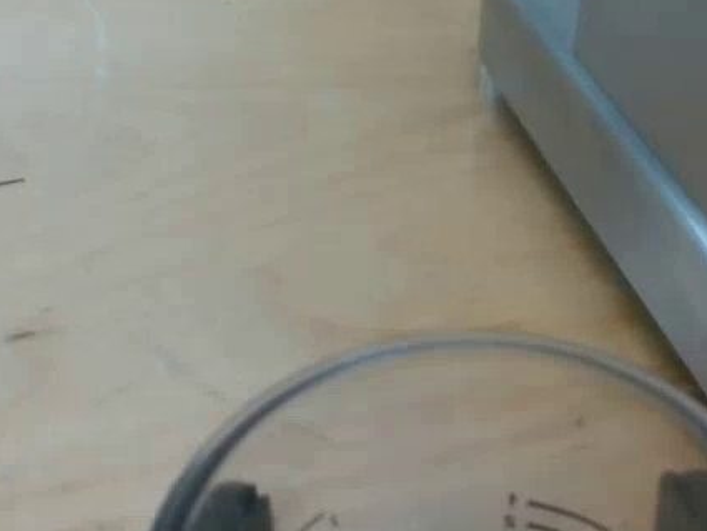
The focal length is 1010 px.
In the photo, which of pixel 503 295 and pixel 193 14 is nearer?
pixel 503 295

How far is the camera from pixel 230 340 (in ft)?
0.836

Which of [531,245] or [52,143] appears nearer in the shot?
[531,245]

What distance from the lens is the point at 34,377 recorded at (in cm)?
24.9

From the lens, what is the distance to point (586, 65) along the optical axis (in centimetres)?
25.0

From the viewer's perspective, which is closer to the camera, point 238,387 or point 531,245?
point 238,387

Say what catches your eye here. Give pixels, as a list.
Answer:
- empty clear measuring glass (471,423)

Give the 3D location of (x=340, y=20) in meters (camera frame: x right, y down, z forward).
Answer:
(-0.004, -0.086, 0.365)

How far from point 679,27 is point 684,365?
82 millimetres

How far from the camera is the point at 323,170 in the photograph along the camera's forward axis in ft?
0.997

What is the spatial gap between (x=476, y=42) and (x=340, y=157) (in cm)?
7.8

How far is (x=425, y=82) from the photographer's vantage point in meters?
0.336

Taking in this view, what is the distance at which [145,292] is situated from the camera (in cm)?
26.9

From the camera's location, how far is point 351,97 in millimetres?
331

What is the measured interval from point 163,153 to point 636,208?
0.484 ft

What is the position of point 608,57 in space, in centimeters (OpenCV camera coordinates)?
(6.0, -4.9, 23.8)

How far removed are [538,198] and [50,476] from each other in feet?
0.496

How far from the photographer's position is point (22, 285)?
0.892ft
